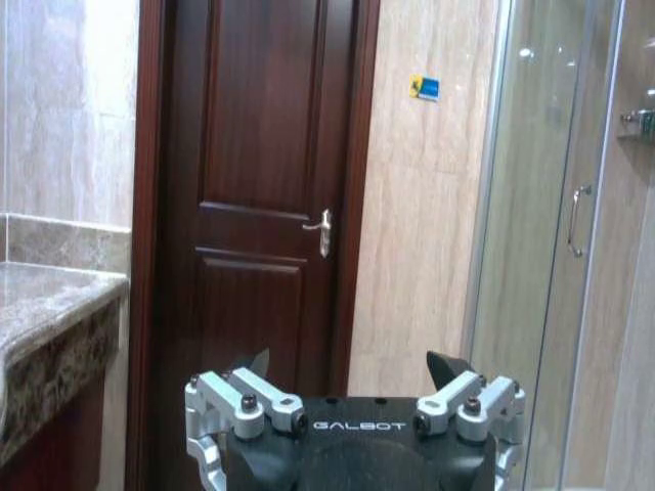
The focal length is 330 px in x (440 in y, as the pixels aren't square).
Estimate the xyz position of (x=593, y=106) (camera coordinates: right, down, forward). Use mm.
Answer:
(773, -316, 981)

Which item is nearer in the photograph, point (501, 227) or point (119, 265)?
point (119, 265)

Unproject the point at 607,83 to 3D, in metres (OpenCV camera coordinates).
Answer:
(0.792, -0.358, 0.954)

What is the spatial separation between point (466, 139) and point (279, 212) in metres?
0.816

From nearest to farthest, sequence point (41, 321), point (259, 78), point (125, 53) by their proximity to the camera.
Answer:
1. point (41, 321)
2. point (125, 53)
3. point (259, 78)

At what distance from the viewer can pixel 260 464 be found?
12.4 cm

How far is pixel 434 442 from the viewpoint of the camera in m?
0.126

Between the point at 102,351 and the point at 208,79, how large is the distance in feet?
2.688

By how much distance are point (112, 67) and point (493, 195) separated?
4.876 ft

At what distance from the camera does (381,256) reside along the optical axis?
1360mm

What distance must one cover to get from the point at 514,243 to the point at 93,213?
60.59 inches

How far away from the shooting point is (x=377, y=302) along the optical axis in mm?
1369

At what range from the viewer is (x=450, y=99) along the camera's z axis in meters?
1.376

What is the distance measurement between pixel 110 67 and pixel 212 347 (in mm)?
848

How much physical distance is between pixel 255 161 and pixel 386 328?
2.442 feet

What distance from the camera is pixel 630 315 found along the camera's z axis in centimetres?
159.9

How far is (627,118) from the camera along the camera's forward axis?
1.526 metres

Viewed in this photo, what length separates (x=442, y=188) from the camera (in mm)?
1394

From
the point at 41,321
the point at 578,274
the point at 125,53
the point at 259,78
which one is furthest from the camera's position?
the point at 259,78

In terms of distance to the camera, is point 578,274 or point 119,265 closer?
point 578,274

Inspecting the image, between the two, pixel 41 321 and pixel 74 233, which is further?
pixel 74 233

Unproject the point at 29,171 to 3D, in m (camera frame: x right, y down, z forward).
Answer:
(-1.022, -0.195, 1.109)

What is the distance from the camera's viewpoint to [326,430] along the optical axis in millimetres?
133
